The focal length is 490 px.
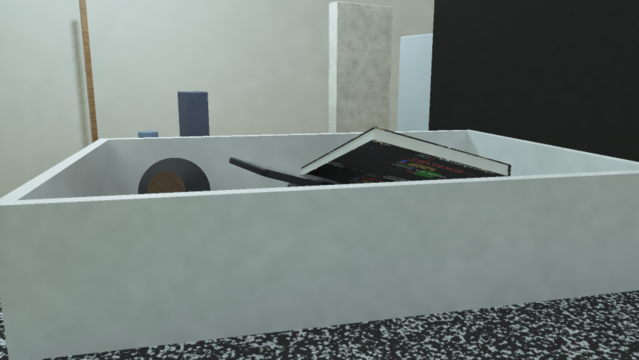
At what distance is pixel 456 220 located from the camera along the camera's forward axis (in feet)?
1.410

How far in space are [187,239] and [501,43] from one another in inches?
33.64

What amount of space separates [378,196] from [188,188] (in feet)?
0.644

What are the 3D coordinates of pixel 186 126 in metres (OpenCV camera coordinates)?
(-0.693, -0.277, 2.566)

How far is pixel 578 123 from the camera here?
89.4 centimetres

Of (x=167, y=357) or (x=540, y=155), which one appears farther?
(x=540, y=155)

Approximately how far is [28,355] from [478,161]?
45.1 centimetres

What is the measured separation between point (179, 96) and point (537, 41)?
6.688 ft

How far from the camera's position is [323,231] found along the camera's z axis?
1.323 ft

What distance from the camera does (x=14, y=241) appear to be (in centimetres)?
35.0

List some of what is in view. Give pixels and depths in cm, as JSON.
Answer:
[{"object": "book", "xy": [400, 161], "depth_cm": 55.1}, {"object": "phone", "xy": [274, 173], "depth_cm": 51.7}]

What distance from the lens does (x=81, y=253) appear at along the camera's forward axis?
0.363 meters

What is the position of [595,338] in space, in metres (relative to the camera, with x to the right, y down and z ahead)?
(0.226, 0.129, 0.402)

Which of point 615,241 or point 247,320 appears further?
point 615,241

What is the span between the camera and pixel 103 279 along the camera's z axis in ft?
1.214

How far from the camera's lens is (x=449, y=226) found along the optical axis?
429mm

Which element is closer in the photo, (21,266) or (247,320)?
(21,266)

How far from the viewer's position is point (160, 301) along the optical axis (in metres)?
0.383
